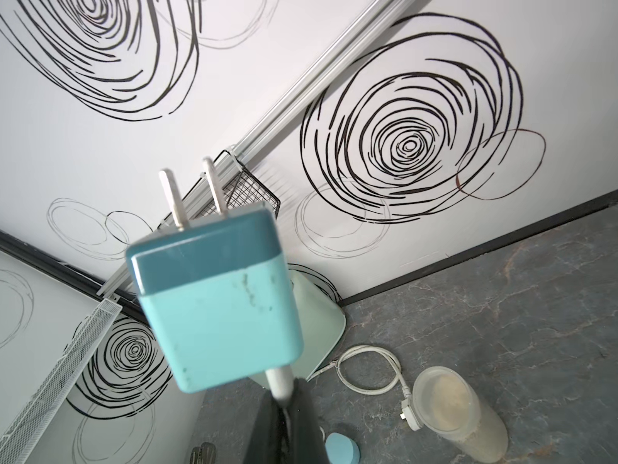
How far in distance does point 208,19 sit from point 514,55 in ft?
1.32

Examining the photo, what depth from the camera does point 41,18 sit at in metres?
0.34

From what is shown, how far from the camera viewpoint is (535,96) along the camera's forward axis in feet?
1.21

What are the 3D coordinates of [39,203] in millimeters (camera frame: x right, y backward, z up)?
(-591, -550, 58)

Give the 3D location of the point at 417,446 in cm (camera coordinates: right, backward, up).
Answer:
(15.9, -39.0, -29.4)

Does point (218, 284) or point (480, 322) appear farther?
point (480, 322)

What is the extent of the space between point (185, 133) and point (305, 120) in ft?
0.66

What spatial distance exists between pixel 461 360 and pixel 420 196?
270 millimetres

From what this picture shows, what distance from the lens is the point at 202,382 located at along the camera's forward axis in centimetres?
7.4

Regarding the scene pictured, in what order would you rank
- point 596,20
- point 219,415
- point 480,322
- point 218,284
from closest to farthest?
point 218,284, point 596,20, point 480,322, point 219,415

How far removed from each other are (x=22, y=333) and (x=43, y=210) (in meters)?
0.26

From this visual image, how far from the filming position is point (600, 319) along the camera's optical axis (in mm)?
392

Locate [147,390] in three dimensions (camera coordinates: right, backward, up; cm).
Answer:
(-46.3, -73.4, -42.3)

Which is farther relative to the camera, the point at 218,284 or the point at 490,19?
the point at 490,19

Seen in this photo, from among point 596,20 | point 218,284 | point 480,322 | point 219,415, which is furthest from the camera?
point 219,415

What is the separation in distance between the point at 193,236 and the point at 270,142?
0.40 metres

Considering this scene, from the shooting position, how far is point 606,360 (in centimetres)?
35.9

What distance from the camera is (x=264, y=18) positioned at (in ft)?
1.07

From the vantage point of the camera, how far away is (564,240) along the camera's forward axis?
48.8cm

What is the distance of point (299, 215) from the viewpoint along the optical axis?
540 mm

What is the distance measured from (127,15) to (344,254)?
521mm

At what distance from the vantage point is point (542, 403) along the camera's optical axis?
0.36m

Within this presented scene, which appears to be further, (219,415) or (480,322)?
(219,415)
